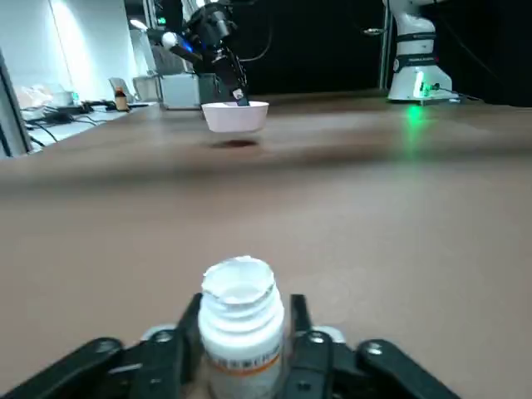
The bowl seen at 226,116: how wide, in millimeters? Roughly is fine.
47 millimetres
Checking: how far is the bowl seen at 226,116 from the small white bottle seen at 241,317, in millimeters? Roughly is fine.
460 millimetres
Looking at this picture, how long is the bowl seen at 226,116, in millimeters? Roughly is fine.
102 millimetres
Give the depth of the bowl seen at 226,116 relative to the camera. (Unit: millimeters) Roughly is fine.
533 millimetres
